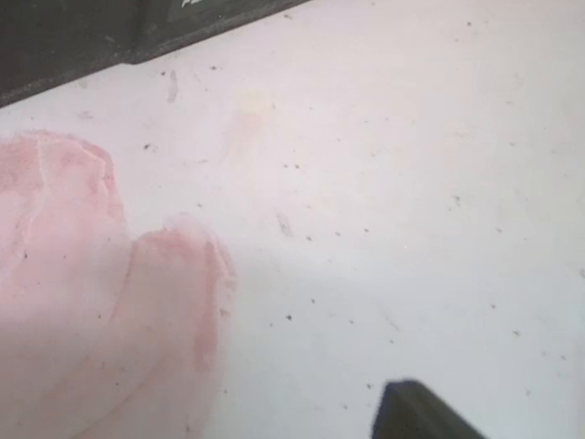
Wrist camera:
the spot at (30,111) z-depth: 17.2 cm
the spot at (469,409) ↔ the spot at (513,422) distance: 1.1 cm
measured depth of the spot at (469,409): 18.2 cm
